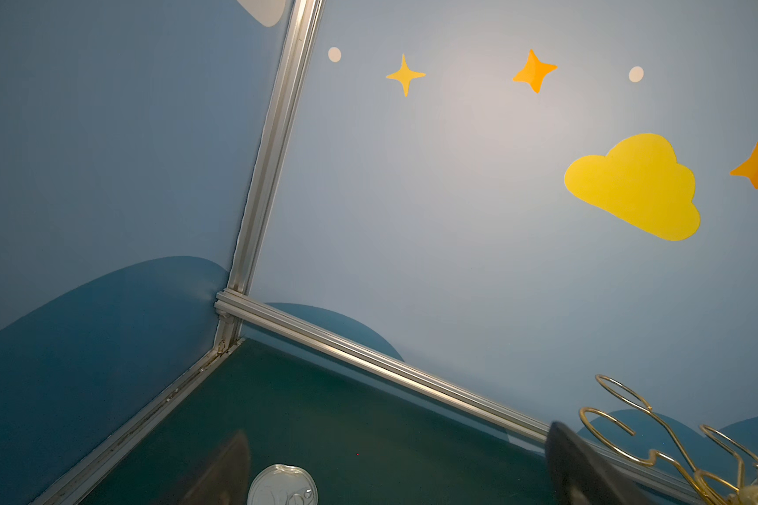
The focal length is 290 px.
The distance separating the tin can @ <283, 484> from the fingertips is 30 cm.
